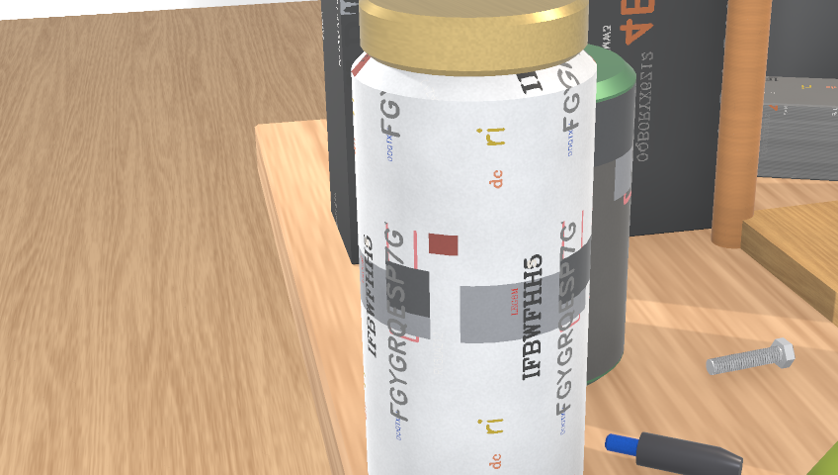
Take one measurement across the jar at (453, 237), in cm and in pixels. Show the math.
True size ~ 6.4 cm
Edges: (358, 237), (590, 237)
Size in the image = 590 - 358 = 232 px
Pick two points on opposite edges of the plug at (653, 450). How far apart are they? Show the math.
True size ~ 4.3 cm
Edges: (605, 441), (741, 468)
Size in the image = sqrt((741 - 605)**2 + (468 - 441)**2) = 139 px
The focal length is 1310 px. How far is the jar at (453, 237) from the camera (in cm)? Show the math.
Depth = focal length * true size / size in the image = 1310 * 6.4 / 232 = 36.1 cm
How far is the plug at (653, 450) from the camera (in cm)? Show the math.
Depth = focal length * true size / size in the image = 1310 * 4.3 / 139 = 40.5 cm
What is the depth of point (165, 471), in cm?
198.7
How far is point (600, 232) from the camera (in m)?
0.435
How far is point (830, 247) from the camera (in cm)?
53.5
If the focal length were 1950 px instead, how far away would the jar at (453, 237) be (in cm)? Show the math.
Depth = focal length * true size / size in the image = 1950 * 6.4 / 232 = 53.8 cm
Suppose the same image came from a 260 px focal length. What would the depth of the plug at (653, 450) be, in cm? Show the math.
Depth = focal length * true size / size in the image = 260 * 4.3 / 139 = 8.0 cm
